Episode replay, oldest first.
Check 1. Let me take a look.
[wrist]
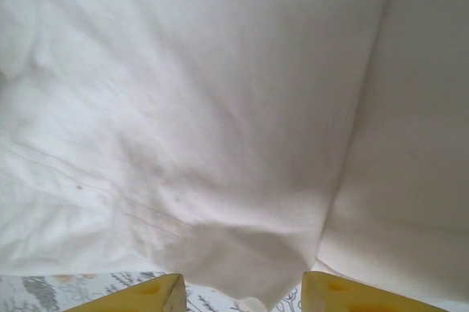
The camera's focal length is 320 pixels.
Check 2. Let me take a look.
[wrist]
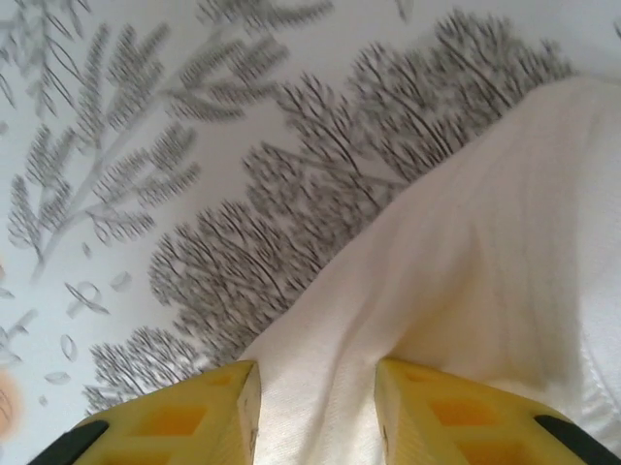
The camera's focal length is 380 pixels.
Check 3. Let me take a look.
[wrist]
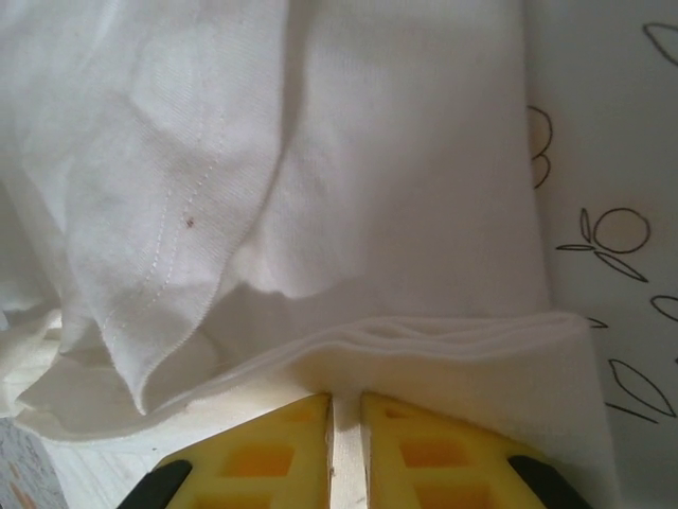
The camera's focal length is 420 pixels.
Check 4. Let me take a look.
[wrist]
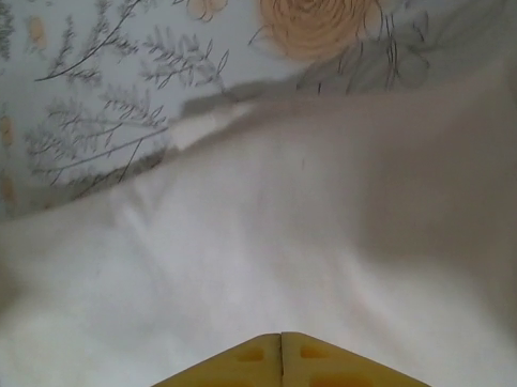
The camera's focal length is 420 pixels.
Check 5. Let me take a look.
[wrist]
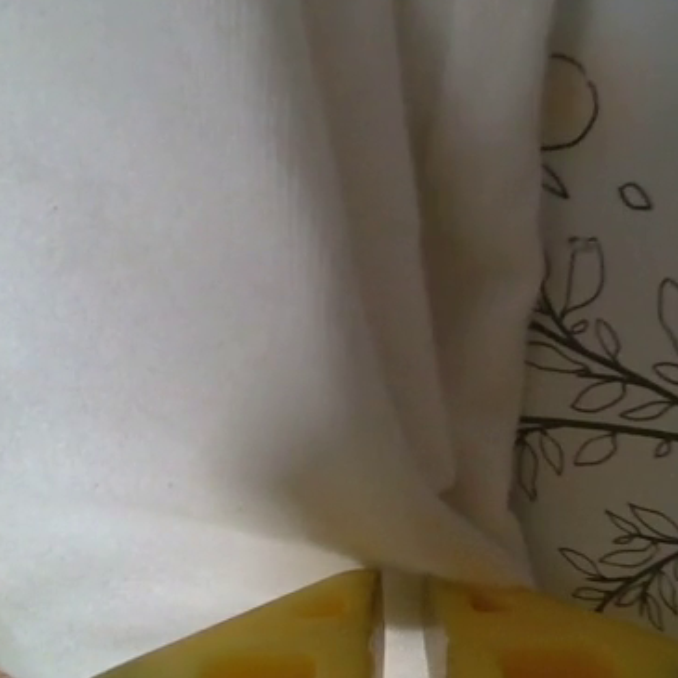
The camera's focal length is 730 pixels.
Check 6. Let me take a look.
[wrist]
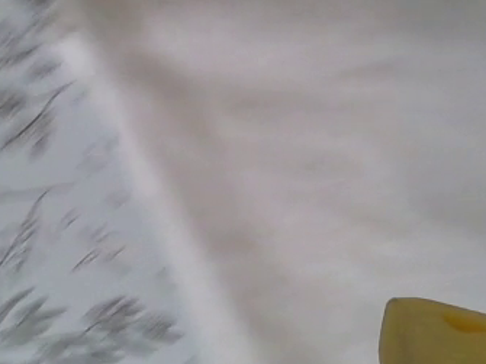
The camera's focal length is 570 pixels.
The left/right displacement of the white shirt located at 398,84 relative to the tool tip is 8.2 cm to the right.
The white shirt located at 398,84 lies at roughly 20.4 cm from the camera.
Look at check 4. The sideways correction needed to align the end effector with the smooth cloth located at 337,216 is 1.8 cm to the right.
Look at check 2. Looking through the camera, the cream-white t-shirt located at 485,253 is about 8.1 cm away.
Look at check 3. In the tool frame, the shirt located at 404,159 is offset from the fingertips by 0.9 cm to the right, 5.6 cm up and 0.2 cm forward.
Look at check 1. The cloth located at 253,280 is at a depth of 12.7 cm.
